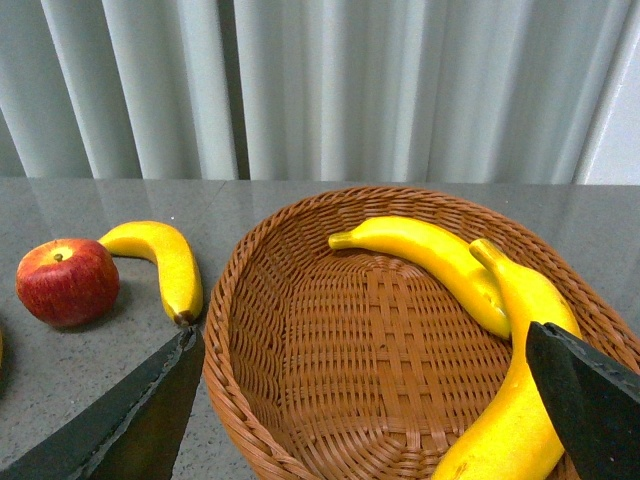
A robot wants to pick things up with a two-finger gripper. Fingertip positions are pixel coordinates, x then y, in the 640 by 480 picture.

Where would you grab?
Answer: [[5, 302], [127, 266]]

